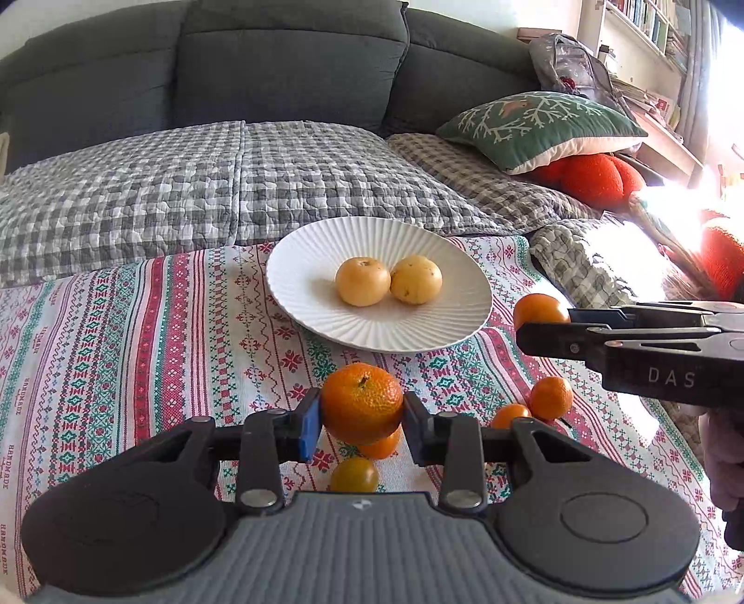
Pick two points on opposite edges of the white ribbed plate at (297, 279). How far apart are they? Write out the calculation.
Real size ≈ 20.8 cm
Opposite edges: (266, 272), (493, 298)
Size in the image = √((493 − 266)² + (298 − 272)²) = 228 px
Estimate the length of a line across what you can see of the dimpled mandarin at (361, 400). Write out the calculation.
Real size ≈ 3.5 cm
Opposite edges: (354, 445), (367, 364)
Size in the image = √((367 − 354)² + (445 − 364)²) = 82 px
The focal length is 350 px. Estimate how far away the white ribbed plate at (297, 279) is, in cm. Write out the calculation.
Depth = focal length × real size ÷ size in the image = 350 × 20.8 ÷ 228 = 31.9 cm
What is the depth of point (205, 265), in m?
0.334
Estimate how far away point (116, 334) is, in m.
0.259
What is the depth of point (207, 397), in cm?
23.2
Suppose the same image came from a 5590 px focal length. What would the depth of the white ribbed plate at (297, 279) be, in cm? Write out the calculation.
Depth = focal length × real size ÷ size in the image = 5590 × 20.8 ÷ 228 = 510.0 cm
